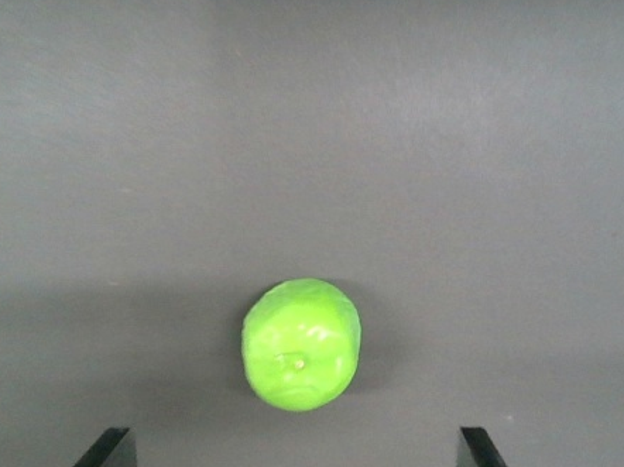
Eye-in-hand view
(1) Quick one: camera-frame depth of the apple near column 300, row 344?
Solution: It's about 29.6 centimetres away.
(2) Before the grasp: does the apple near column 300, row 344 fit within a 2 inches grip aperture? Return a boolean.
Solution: false
